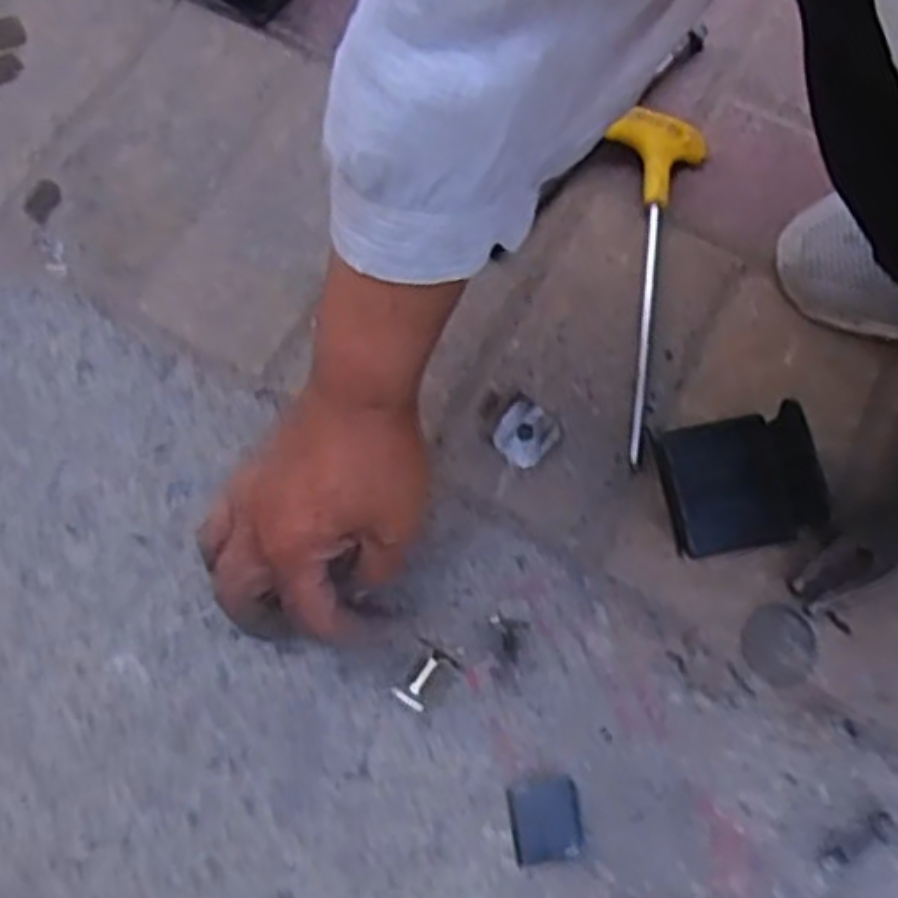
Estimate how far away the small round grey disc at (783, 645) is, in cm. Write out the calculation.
Opposite edges: (778, 601), (778, 688)
Actual size: about 4.4 cm
Size in pixels = 688 - 601 = 87 px
Focal length: about 1040 px
Depth = focal length * actual size / size in pixels = 1040 * 4.4 / 87 = 52.6 cm
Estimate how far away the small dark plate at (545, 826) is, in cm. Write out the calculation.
Opposite edges: (539, 774), (552, 864)
Actual size: about 4.3 cm
Size in pixels = sqrt((552 - 539)^2 + (864 - 774)^2) = 91 px
Depth = focal length * actual size / size in pixels = 1040 * 4.3 / 91 = 49.1 cm
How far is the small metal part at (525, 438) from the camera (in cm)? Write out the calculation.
Opposite edges: (545, 409), (504, 462)
Actual size: about 3.7 cm
Size in pixels = sqrt((545 - 504)^2 + (462 - 409)^2) = 67 px
Depth = focal length * actual size / size in pixels = 1040 * 3.7 / 67 = 57.4 cm
